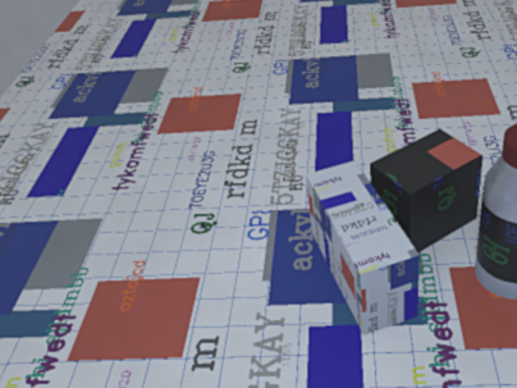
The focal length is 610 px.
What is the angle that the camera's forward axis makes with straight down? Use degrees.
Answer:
50
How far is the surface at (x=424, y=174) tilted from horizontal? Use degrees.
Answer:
0
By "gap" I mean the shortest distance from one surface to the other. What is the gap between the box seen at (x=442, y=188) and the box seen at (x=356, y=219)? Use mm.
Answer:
7
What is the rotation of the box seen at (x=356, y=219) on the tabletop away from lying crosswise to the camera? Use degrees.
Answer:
75
